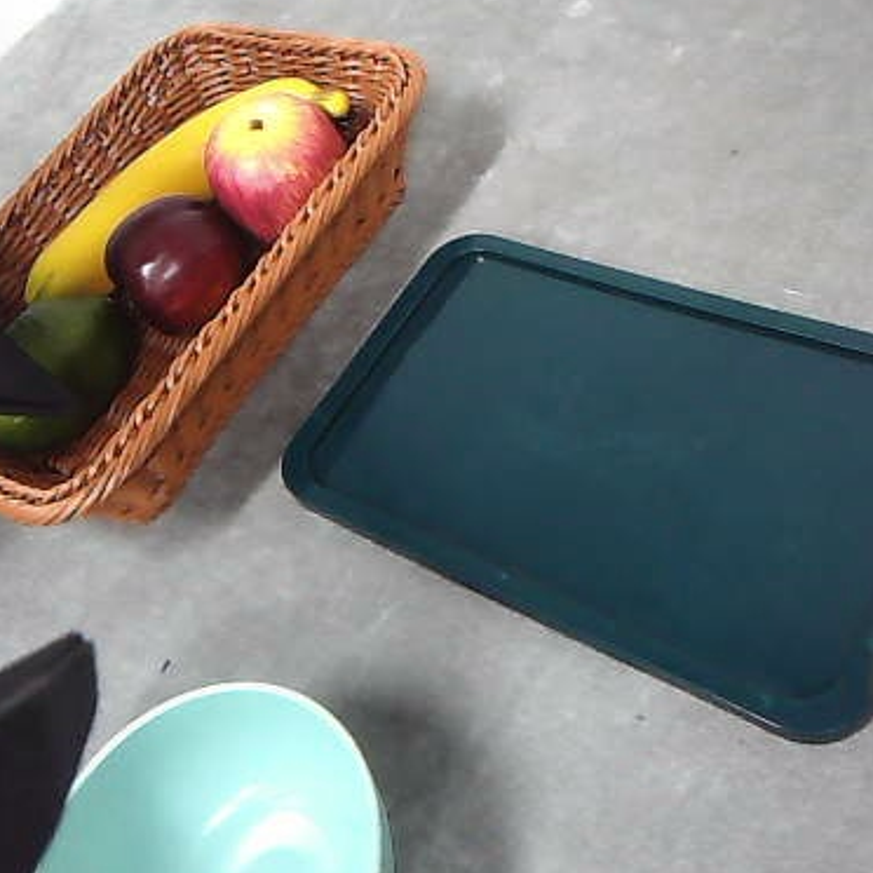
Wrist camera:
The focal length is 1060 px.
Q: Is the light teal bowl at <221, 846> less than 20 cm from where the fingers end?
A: no
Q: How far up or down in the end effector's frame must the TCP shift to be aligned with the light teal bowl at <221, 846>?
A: It's 0.21 m down.
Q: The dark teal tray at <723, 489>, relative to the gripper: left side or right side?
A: Going by the photo, right.
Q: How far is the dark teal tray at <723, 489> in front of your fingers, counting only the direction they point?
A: 0.26 m ahead.
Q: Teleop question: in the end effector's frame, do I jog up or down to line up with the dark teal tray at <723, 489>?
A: Move down.
